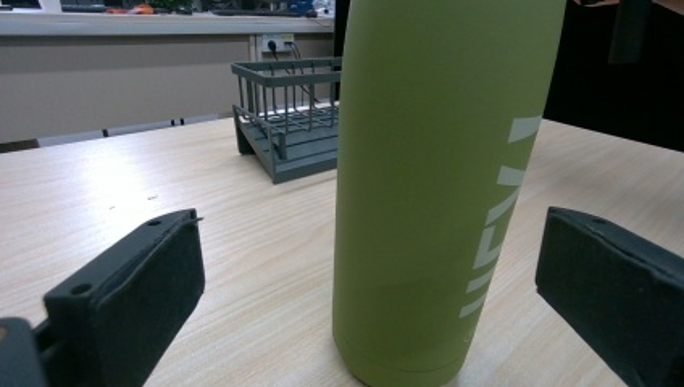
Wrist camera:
From the viewpoint of this photo, pixel (442, 336) is 13.9 cm away.
The estimated depth of pixel (283, 141) from the camera is 35.7 cm.
The actual distance between pixel (95, 274) and pixel (283, 141) is close to 30.6 cm.
